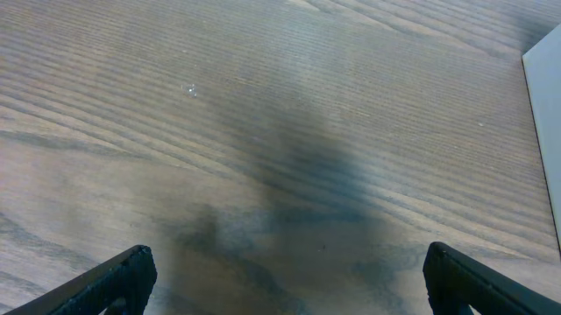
1. How far does the camera sit from the container at (x=548, y=105)? Answer in a sentence.
That's 0.220 m.
2. Which direction and how far sideways to align the fingertips with the container at (x=548, y=105)? Answer in a sentence.
It's 0.208 m to the right.
3. Tell me the up/down offset of the container at (x=548, y=105) relative to the end effector's line of sight in the wrist image. Tell me briefly.
0.012 m up.
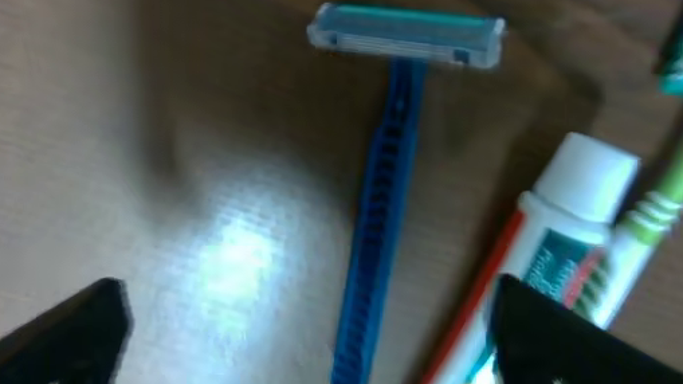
4. How far does the camera sit from the brush at (x=671, y=177)? Answer in a sentence.
That's 0.119 m.
5. Which direction and how far sideways to align the fingertips with the brush at (x=671, y=177)? Answer in a sentence.
It's 0.104 m to the right.
6. Tell me the up/down offset of the razor at (x=395, y=171) relative to the end effector's line of sight in the wrist image. Tell me briefly.
0.012 m up.
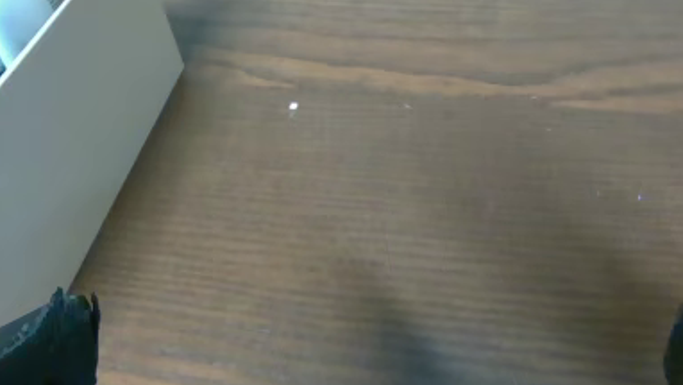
7. How far does the camera sit from the container at (x=9, y=154)? Answer in a sentence.
That's 0.202 m.
8. Which direction and how far sideways to align the fingertips with the container at (x=9, y=154)? Answer in a sentence.
It's 0.130 m to the left.
